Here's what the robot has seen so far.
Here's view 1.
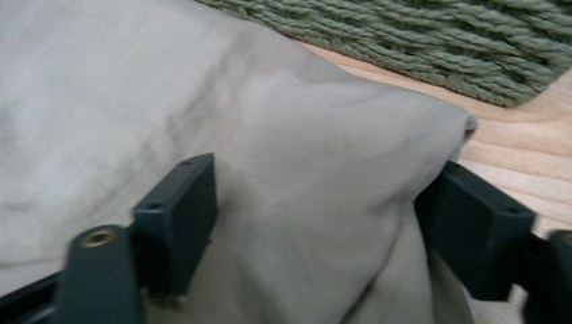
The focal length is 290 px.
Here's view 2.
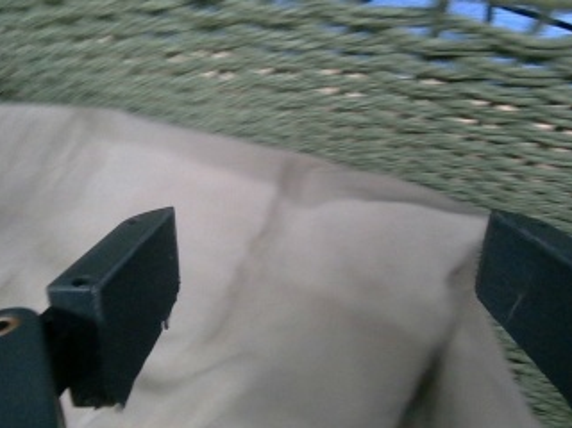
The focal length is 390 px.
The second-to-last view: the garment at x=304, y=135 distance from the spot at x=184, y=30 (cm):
7.8
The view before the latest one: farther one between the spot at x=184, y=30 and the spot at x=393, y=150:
spot at x=184, y=30
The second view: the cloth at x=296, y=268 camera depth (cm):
18.3
